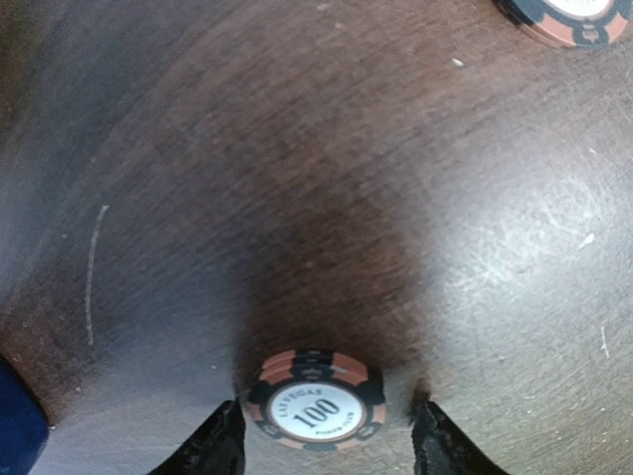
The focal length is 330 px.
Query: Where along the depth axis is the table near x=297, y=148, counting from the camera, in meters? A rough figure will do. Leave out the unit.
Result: 0.07
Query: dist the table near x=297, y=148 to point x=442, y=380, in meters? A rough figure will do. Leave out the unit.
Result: 0.07
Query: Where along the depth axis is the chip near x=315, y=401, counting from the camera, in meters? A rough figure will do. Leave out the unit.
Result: 0.08
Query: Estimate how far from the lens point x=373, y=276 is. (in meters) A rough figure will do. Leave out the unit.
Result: 0.08
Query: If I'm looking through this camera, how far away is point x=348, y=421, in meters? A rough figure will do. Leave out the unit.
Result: 0.08
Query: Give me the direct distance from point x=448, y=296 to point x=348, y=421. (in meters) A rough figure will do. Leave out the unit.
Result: 0.04
